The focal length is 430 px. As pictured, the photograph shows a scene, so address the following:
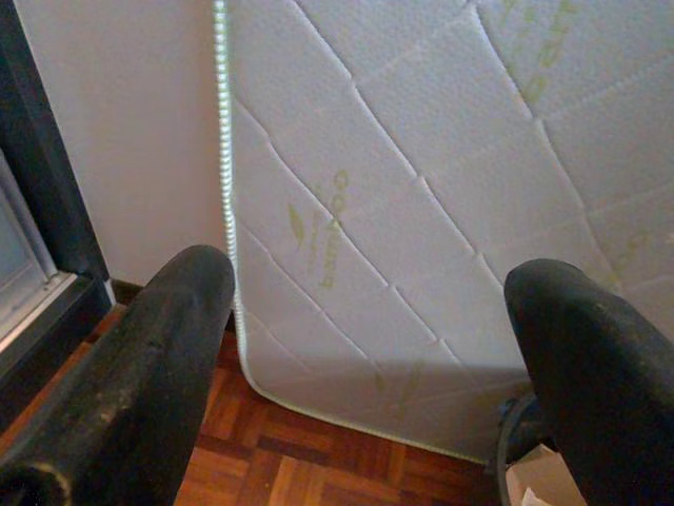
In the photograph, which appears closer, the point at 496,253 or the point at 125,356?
the point at 125,356

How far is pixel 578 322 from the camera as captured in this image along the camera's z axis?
7.3 centimetres

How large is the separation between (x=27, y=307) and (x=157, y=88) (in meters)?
0.488

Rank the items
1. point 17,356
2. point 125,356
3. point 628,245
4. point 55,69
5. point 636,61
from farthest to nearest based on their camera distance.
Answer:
point 17,356 → point 55,69 → point 628,245 → point 636,61 → point 125,356

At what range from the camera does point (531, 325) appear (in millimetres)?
89

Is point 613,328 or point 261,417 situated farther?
point 261,417

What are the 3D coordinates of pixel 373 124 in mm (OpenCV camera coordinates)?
(33, -117, 376)

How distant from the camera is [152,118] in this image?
57.6 centimetres

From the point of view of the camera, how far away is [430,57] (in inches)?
12.92

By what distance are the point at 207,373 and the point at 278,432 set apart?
688 mm

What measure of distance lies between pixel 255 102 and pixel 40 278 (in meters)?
0.646

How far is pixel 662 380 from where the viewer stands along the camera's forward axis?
5.9cm

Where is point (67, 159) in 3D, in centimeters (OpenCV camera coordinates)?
(-42.2, -15.6, 66.9)

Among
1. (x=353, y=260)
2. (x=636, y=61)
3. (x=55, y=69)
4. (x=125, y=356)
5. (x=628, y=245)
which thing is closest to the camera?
(x=125, y=356)

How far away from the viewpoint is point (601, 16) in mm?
283

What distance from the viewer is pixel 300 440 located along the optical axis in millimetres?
707

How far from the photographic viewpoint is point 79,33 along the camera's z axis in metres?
0.524

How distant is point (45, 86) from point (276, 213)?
1.351ft

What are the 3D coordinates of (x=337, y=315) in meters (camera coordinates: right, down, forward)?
(0.002, 0.074, 0.549)

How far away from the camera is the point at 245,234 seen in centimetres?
50.2

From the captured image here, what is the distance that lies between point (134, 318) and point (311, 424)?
2.332 ft

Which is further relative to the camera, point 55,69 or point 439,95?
point 55,69

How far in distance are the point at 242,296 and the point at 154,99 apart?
0.930 feet
